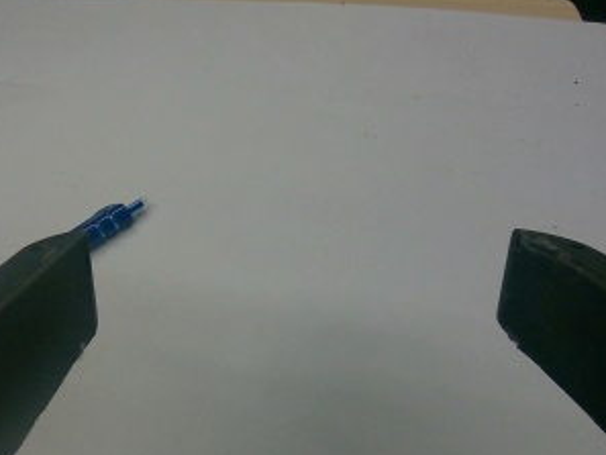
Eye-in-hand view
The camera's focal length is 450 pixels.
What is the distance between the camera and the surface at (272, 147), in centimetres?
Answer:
25.4 cm
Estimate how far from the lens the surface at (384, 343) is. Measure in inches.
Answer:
7.1 in
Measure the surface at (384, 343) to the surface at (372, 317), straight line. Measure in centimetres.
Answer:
1.2 cm
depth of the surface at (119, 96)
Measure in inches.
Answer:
11.3 in
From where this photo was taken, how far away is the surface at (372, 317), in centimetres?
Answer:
18.7 cm
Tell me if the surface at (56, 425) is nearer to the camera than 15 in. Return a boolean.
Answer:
true
